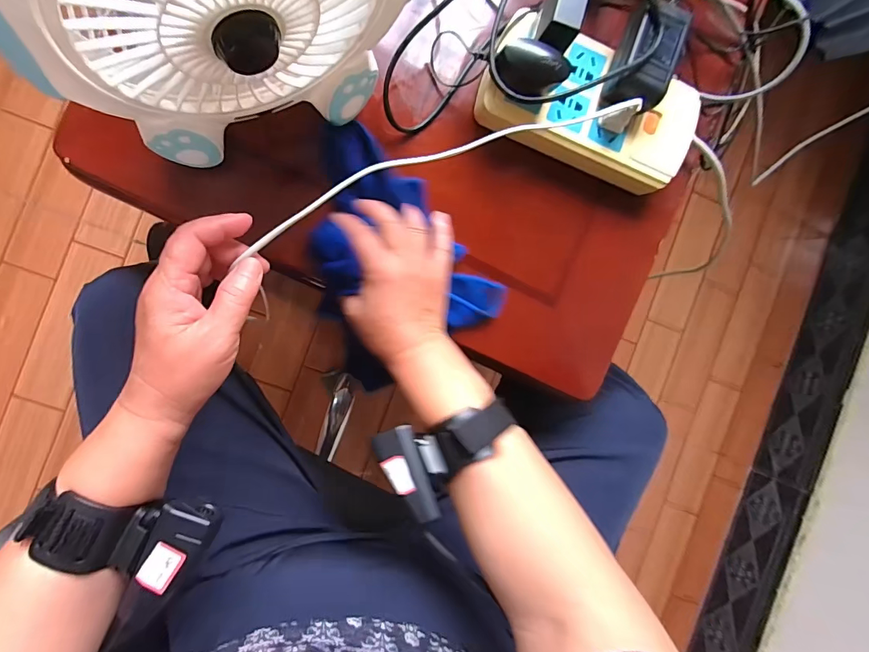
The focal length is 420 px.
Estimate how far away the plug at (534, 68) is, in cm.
35.3
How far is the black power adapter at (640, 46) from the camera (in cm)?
37.0
